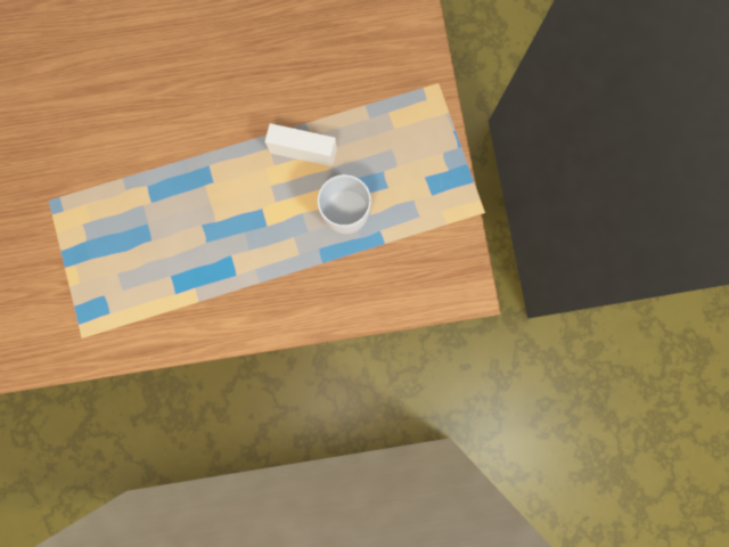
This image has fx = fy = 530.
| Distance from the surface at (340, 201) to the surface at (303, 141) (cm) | 9.9 |
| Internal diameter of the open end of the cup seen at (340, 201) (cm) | 6.9 |
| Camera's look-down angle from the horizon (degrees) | 82 |
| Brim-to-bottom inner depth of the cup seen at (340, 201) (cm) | 5.8 |
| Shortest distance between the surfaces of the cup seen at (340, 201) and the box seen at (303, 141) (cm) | 3.8 |
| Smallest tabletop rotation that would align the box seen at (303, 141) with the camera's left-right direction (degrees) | 13 |
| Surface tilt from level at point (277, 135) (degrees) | 0 |
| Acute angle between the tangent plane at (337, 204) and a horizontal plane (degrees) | 0 |
